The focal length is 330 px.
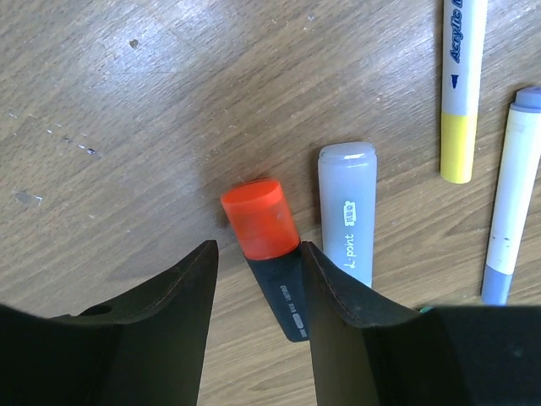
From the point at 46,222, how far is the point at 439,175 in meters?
0.184

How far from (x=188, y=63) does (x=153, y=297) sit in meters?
0.083

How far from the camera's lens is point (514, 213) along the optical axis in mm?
149

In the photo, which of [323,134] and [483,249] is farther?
[483,249]

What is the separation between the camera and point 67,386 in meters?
0.046

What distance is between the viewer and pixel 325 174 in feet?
0.436

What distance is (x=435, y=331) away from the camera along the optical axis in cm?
3.3

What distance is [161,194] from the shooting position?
0.149 m

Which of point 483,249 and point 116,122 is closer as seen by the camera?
point 116,122

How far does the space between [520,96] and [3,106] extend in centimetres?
19.8

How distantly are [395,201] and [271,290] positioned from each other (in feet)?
0.233

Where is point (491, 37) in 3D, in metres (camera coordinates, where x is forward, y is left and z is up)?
(0.118, -0.079, 0.061)

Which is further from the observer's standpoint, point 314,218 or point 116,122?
point 314,218

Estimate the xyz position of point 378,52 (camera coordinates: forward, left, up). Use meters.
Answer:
(0.119, -0.038, 0.056)

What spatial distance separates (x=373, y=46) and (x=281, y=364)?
0.198 meters

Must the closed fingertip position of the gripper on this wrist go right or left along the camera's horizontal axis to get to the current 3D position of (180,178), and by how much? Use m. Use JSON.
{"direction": "left", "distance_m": 0.034}

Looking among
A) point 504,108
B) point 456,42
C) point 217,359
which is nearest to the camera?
point 456,42

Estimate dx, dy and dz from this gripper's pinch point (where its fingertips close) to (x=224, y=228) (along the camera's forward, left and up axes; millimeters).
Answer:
(11, 17, 8)

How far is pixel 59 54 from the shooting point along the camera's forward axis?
0.116m

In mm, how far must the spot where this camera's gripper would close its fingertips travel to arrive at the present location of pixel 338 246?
36

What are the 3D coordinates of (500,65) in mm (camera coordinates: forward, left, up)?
(123, -85, 53)

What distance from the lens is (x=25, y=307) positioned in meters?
0.187

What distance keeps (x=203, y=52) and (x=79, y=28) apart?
0.139 feet

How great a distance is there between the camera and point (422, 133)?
0.448 ft

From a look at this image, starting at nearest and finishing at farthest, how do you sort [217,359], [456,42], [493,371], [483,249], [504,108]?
[493,371] → [456,42] → [504,108] → [483,249] → [217,359]

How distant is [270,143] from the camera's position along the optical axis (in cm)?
13.7

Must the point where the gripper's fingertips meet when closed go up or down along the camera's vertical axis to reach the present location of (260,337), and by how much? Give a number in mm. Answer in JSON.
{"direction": "down", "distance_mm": 63}
